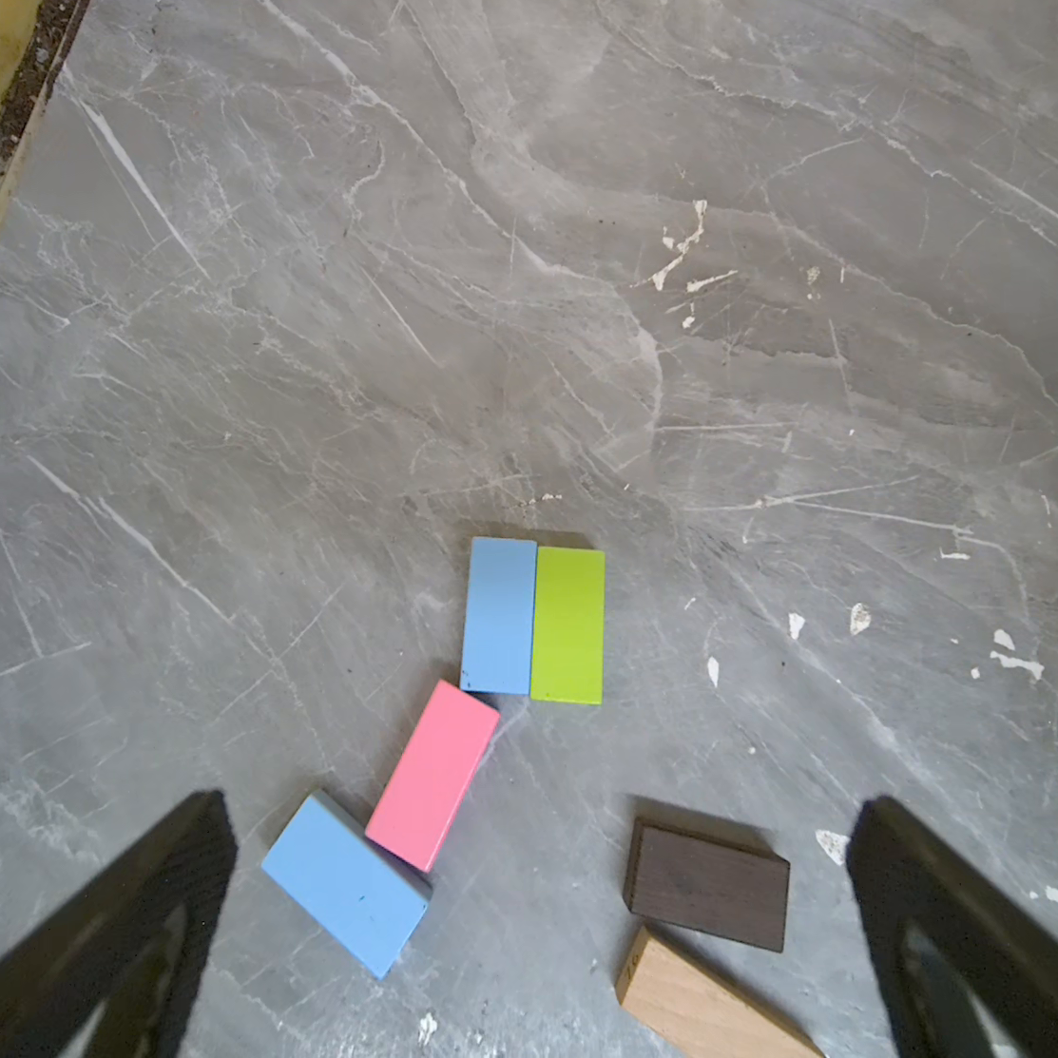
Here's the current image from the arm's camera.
How wide should I open the fingers to get around the pink block at (444, 751)? A rough figure will do.
Answer:
0.03 m
Estimate how far the light blue block at (336, 874) lies from the pink block at (444, 751) in the physical scene. A rough figure will do.
Answer:
0.06 m
Camera-to-light blue block at (336, 874) range? A rough figure will do.
Answer:
0.24 m
What distance separates the pink block at (444, 751) from the camera? A rough figure will do.
Answer:
0.25 m
how long the light blue block at (336, 874) is? A rough figure will do.
Answer:
0.06 m
Checking: how far is the lime-green block at (570, 572) from my camera right now? A rough figure will do.
Answer:
0.28 m
